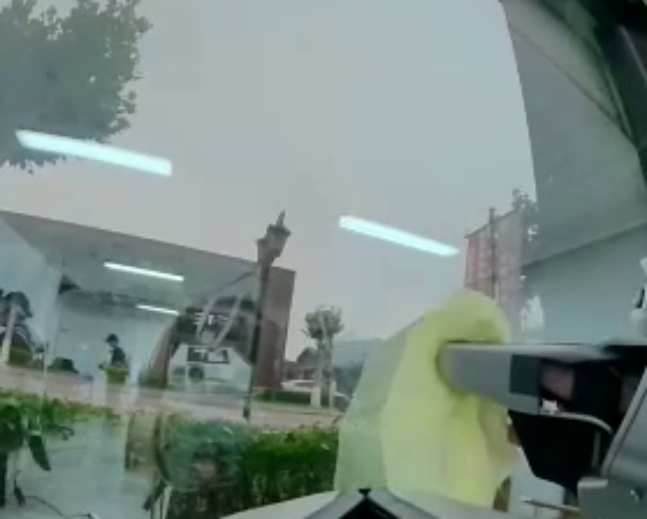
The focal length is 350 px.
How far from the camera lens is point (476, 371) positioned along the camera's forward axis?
172mm

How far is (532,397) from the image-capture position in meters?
0.143

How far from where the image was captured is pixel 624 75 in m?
0.907

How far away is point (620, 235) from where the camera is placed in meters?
0.774

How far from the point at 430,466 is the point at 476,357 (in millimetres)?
74

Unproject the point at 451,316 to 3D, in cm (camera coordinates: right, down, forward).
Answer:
(7.7, 3.3, 20.1)

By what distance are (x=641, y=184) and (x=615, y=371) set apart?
112.6 centimetres

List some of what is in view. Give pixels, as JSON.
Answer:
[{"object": "glass", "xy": [188, 86]}, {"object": "cloth", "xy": [416, 408]}]

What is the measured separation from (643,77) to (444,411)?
1366 millimetres

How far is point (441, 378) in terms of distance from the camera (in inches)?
7.58

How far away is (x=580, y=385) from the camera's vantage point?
12.8 centimetres

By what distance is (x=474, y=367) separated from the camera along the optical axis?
173 millimetres

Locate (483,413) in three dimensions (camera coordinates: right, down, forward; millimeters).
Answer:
(100, 94, 190)

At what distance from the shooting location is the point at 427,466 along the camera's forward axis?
17.8cm
